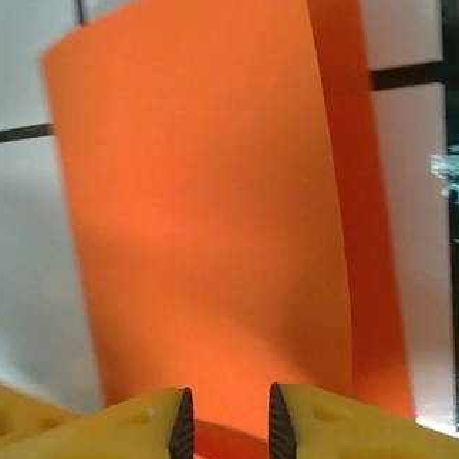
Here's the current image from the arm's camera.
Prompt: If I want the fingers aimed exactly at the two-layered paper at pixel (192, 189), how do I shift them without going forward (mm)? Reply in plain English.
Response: Move the gripper 9 millimeters to the left and 18 millimeters up.

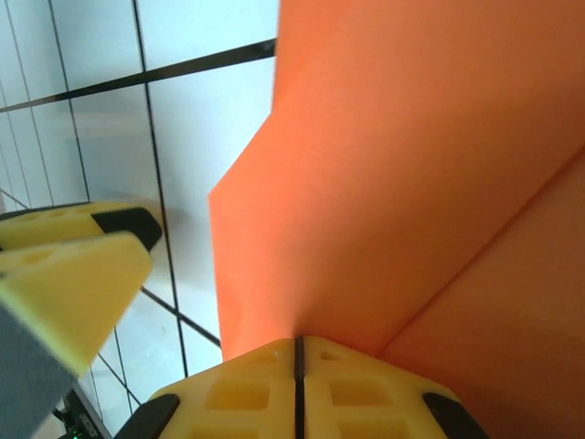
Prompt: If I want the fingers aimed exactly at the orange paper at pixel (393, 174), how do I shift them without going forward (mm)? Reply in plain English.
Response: Move the gripper 17 millimeters to the right and 50 millimeters up.

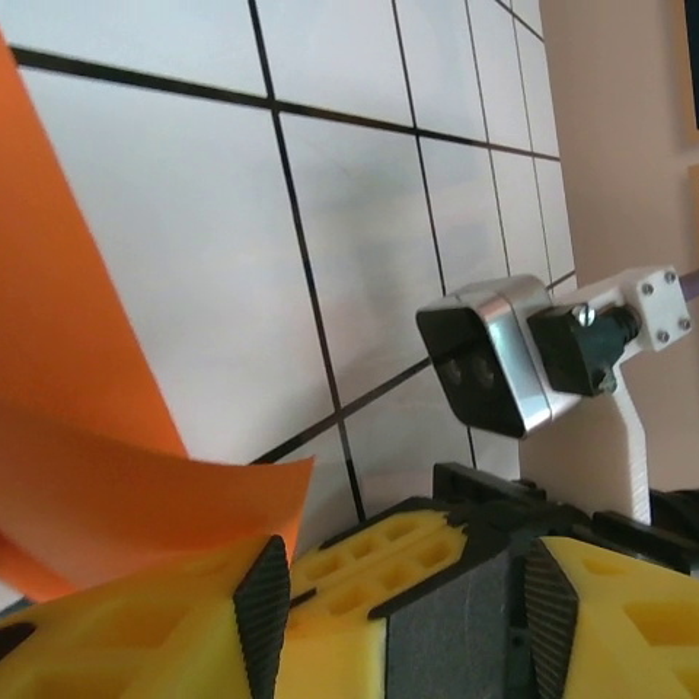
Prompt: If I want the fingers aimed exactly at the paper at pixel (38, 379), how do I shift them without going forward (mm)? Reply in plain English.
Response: Move the gripper 70 millimeters to the left and 19 millimeters up.

